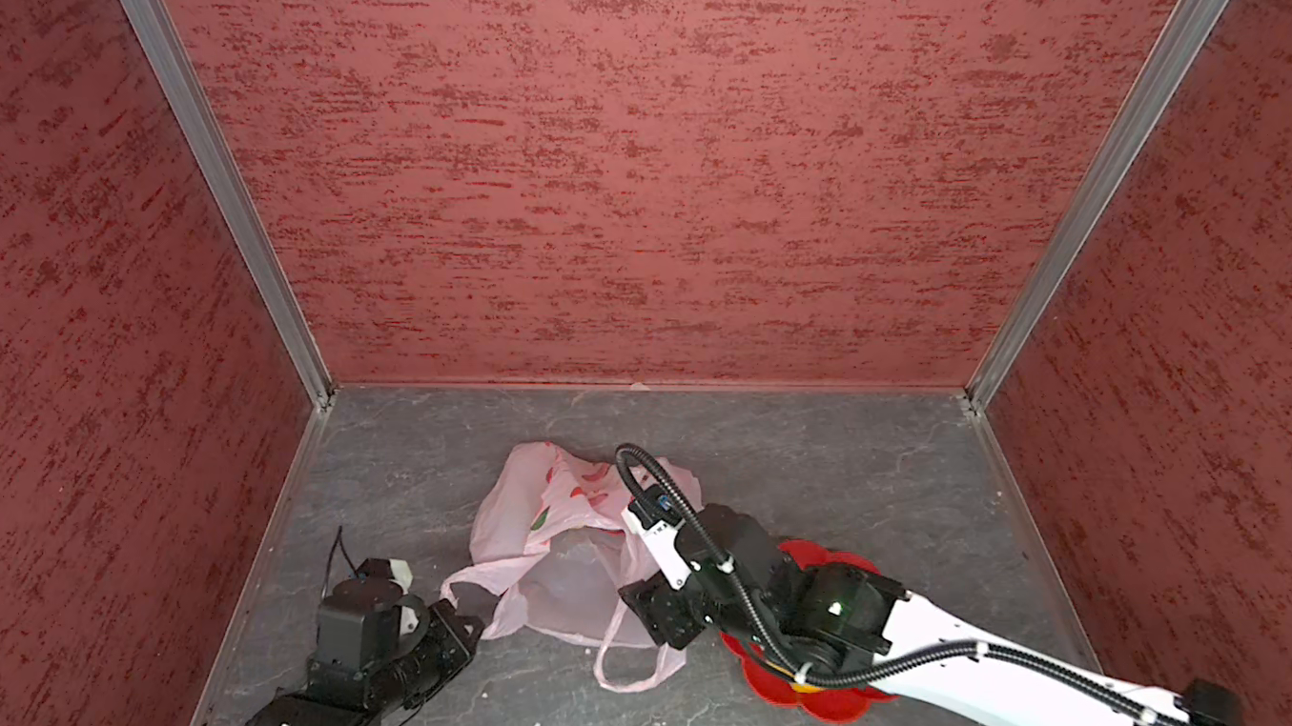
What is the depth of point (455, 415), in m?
1.198
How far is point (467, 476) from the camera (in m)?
1.118
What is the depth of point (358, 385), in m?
1.252
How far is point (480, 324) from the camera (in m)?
1.163
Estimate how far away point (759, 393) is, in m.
1.245
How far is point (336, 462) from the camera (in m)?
1.140
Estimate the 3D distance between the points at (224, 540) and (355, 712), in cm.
58.4
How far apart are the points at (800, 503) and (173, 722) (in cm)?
91.6
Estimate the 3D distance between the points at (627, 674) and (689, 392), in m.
0.536
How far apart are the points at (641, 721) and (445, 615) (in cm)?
33.3
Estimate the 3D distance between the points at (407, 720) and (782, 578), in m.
0.372
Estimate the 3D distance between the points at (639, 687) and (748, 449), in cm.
51.0
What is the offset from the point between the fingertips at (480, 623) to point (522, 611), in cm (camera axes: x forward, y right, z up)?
4.6, 4.1, 0.3
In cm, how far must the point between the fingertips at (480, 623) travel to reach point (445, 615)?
10.6
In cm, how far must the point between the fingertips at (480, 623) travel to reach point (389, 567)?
12.2
